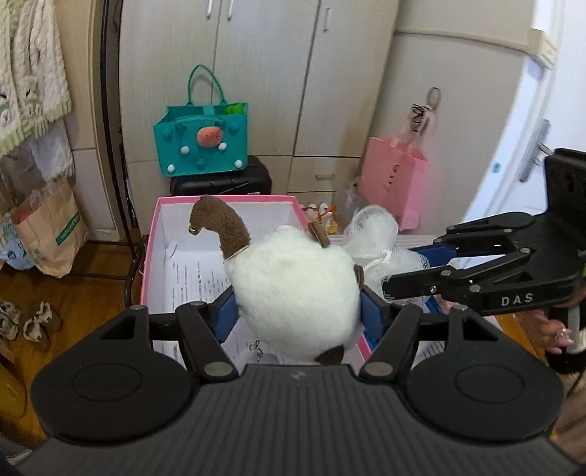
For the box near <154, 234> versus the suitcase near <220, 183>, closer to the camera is the box.
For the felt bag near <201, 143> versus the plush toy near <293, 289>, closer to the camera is the plush toy.
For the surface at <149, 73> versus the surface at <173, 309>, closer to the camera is the surface at <173, 309>.
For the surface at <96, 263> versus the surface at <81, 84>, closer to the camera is the surface at <81, 84>.
